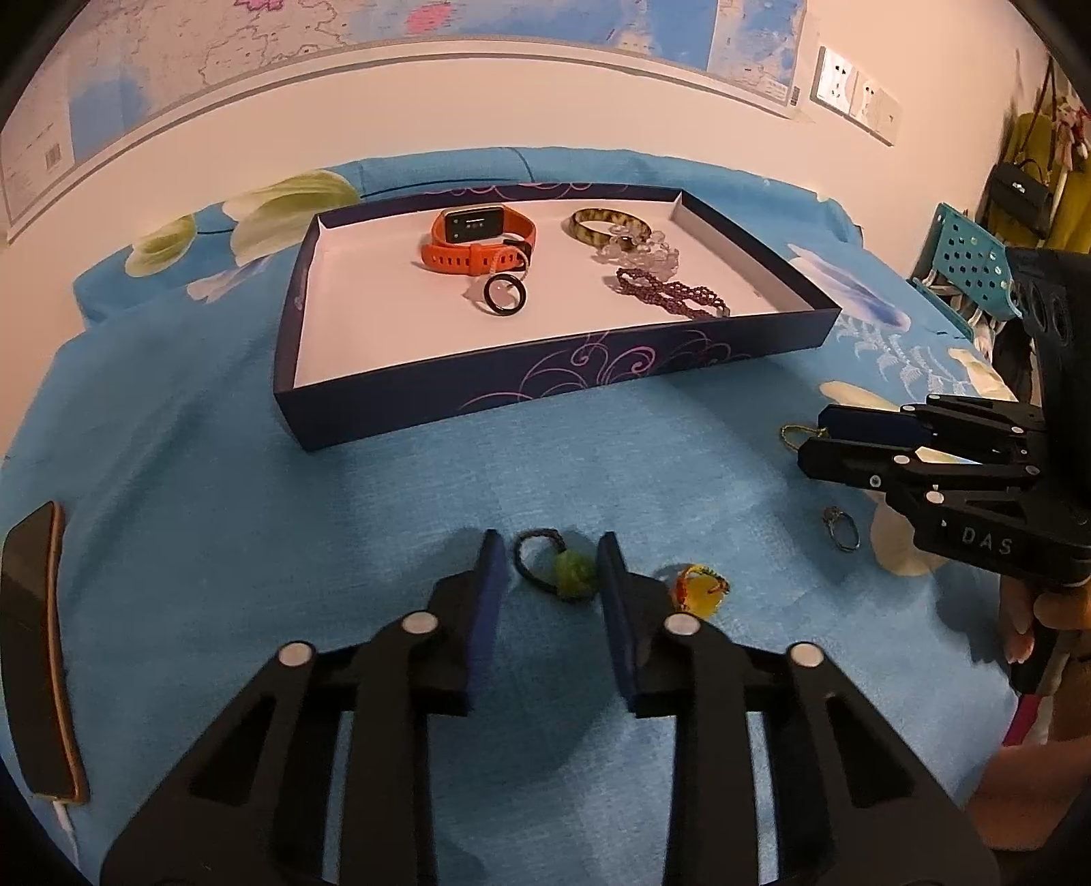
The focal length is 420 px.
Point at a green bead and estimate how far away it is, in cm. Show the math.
Pixel: (573, 570)
Edge pixels: (573, 550), (577, 600)
Apparent size = sqrt((577 - 573)**2 + (600 - 550)**2) = 50 px
Actual size ~ 1.5 cm
Distance = focal length * actual size / apparent size = 420 * 1.5 / 50 = 12.6 cm
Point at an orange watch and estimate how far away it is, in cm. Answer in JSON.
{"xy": [452, 250], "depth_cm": 21.2}
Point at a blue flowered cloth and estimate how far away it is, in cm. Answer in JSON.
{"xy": [213, 542], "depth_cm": 11.2}
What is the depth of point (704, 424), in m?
0.171
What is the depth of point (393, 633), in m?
0.073
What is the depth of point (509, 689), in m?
0.100
